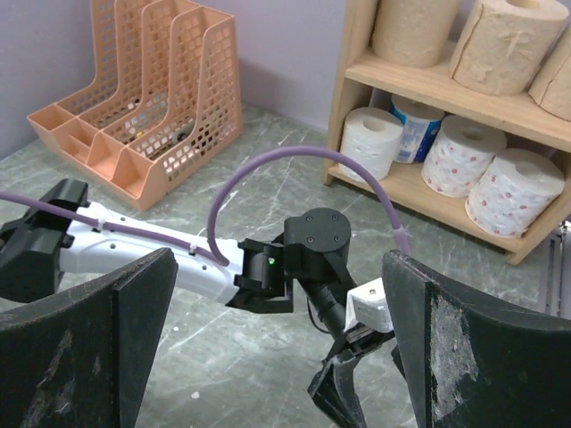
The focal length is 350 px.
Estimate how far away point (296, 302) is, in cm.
59.2
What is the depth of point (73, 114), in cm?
82.0
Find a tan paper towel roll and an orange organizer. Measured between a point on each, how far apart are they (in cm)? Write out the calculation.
Tan paper towel roll: at (508, 35), depth ≈ 45.1 cm
Orange organizer: at (155, 76), depth ≈ 86.6 cm
Offset across the image ≈ 63.1 cm
Depth offset = 86.6 - 45.1 = 41.5 cm
Total distance = √(offset across the image² + depth offset²) = √(63.1² + 41.5²) = 75.5 cm
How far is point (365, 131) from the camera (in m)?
0.626
